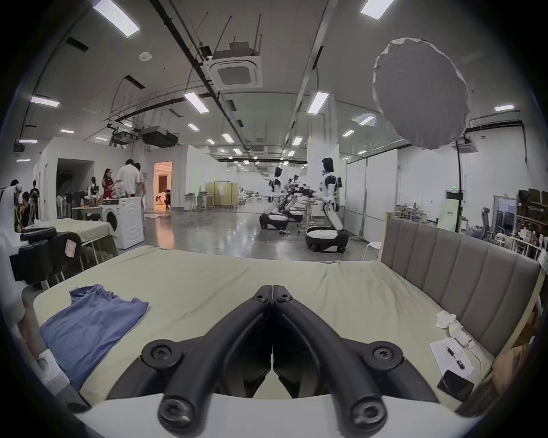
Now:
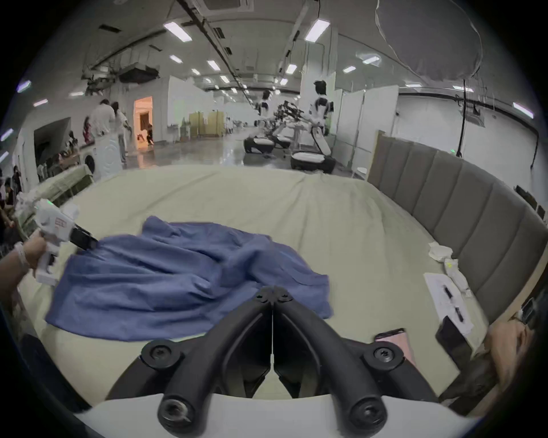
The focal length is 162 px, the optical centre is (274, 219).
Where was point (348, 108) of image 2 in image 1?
[353, 177]
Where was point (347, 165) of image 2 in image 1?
[359, 234]
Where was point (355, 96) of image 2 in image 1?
[359, 164]
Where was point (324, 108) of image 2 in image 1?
[333, 185]
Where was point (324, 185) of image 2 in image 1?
[344, 276]
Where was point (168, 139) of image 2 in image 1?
[186, 206]
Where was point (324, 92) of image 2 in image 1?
[331, 169]
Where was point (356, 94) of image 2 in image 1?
[360, 162]
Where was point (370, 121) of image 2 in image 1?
[375, 188]
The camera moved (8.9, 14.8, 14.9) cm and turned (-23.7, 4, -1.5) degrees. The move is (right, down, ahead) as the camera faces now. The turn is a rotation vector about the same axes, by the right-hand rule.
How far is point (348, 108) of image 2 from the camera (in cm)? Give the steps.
In image 1: (353, 177)
Lens distortion: too large to triangulate
Depth ≈ 287.1 cm
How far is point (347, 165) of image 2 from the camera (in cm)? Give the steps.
In image 1: (359, 234)
Lens distortion: too large to triangulate
Depth ≈ 314.2 cm
